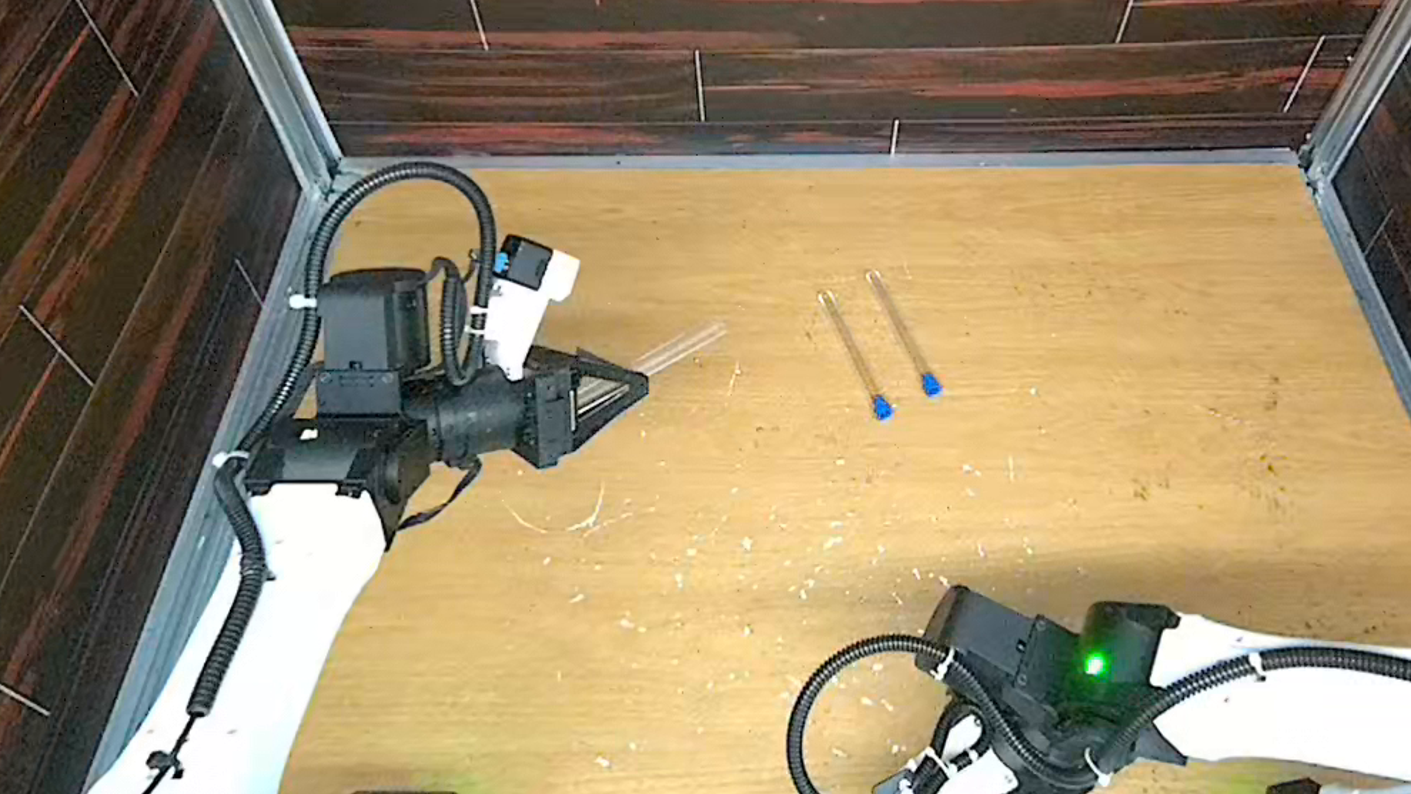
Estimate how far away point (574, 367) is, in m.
0.698
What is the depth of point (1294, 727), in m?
0.506
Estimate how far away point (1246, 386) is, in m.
1.029
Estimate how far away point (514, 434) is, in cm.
68.5
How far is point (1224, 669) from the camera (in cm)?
54.6
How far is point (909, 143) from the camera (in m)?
1.236
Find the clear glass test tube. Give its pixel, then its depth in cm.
(873, 280), 110.1 cm
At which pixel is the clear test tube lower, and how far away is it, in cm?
(826, 300), 108.2 cm
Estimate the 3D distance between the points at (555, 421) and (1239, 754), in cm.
43.2
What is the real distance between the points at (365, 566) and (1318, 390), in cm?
88.5
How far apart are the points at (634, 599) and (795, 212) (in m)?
0.465
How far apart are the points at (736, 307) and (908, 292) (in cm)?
18.2
